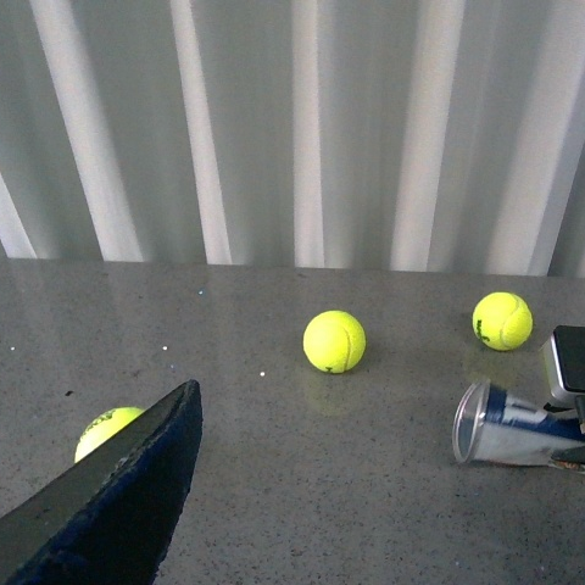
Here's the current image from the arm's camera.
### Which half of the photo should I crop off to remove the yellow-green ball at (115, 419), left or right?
left

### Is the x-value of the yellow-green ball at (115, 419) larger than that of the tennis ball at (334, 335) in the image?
no

